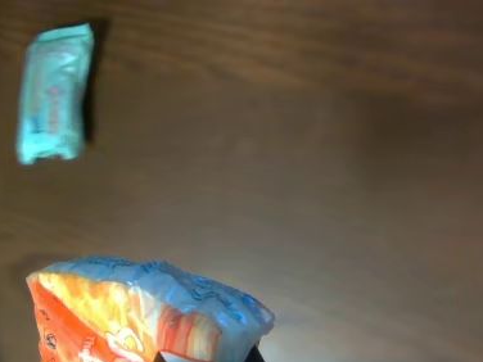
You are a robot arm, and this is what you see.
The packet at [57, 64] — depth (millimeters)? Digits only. 376
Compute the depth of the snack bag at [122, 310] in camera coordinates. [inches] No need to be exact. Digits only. 4
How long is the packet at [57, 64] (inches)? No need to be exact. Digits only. 5
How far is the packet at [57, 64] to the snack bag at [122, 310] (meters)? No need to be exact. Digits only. 0.34
